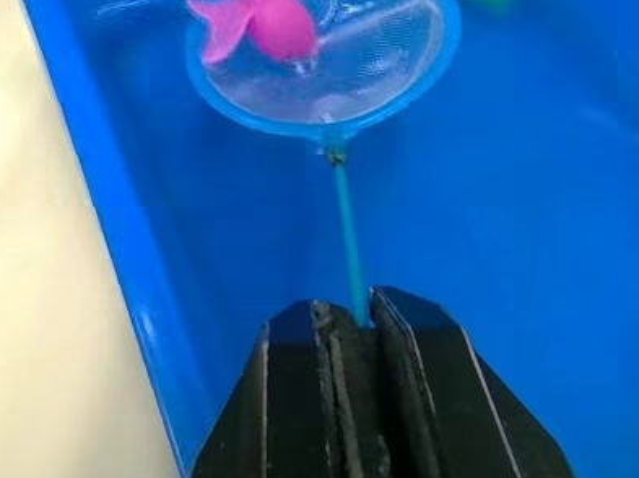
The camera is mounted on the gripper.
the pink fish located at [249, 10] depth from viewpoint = 172 mm.
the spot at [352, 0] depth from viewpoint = 186 mm.
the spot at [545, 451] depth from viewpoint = 61 mm.
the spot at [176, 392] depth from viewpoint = 110 mm.
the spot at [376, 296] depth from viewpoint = 88 mm.
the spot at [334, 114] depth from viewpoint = 167 mm.
